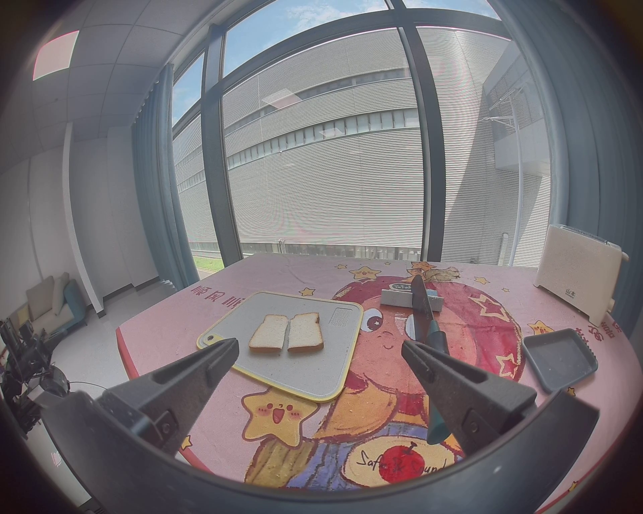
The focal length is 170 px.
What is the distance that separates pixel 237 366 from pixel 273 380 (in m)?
0.06

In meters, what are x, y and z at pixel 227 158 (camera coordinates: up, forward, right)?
(0.789, 1.171, -0.734)

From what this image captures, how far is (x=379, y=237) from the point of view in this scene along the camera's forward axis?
905mm

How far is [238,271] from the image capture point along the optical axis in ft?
1.81

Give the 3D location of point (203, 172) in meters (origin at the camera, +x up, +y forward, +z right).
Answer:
(0.762, 1.279, -1.035)

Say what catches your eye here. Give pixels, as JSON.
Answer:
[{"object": "shallow dark tray", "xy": [560, 358]}]

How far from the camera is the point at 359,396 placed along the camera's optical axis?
0.530 ft

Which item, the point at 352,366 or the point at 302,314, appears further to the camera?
the point at 302,314

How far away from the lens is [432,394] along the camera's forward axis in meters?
0.06

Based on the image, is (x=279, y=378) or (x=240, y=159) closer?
(x=279, y=378)

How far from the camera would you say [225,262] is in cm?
133.9

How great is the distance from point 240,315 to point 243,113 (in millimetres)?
1373

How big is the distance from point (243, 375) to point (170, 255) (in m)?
2.05

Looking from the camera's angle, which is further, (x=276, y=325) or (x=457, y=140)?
(x=457, y=140)

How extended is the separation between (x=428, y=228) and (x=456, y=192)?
9.46 inches

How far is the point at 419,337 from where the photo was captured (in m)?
0.21

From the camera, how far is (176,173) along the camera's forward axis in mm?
1414

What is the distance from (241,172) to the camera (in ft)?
3.78
